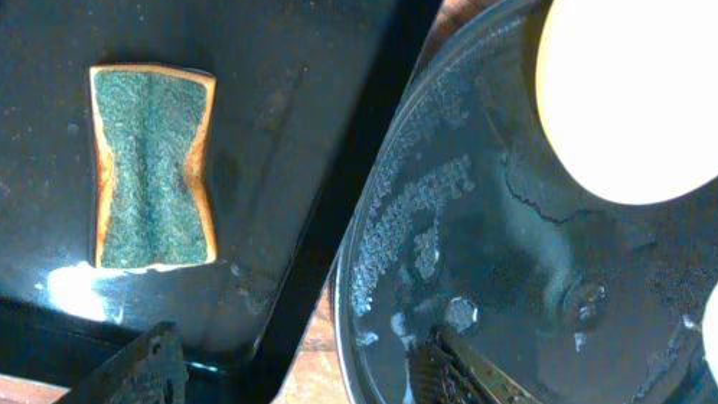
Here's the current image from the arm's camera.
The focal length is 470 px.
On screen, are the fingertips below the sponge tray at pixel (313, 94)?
yes
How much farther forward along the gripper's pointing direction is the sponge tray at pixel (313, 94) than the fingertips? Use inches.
6.7
